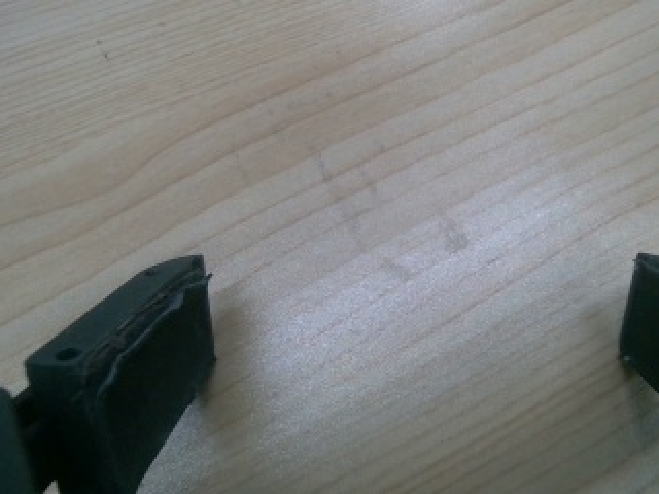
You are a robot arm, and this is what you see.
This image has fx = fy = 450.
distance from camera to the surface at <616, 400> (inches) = 3.5
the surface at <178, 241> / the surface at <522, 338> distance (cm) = 8.4
